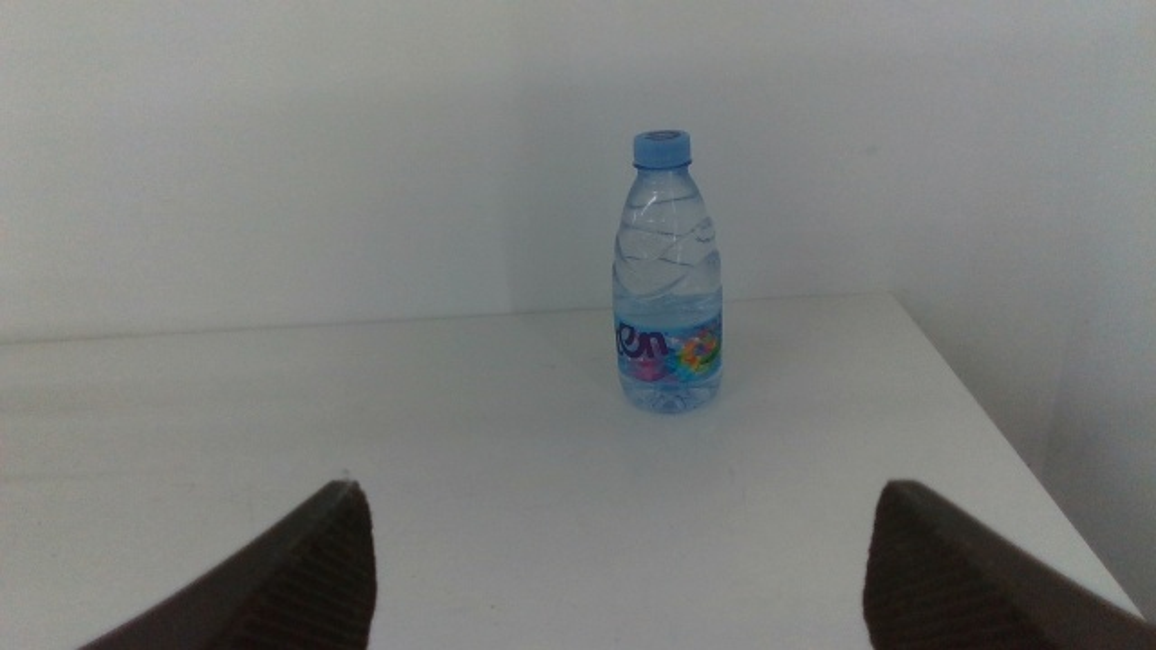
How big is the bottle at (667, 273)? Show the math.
Real span ≈ 16.7 cm
Opposite edges: (667, 130), (667, 412)
Span in the image = 412 - 130 = 282 px
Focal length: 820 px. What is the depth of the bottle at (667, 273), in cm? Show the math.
Depth = focal length × real span / span in the image = 820 × 16.7 / 282 = 48.6 cm
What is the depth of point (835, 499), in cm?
42.8
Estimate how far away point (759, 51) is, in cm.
56.8
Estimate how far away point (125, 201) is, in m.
0.62
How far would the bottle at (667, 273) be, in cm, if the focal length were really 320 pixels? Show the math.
Depth = focal length × real span / span in the image = 320 × 16.7 / 282 = 19.0 cm
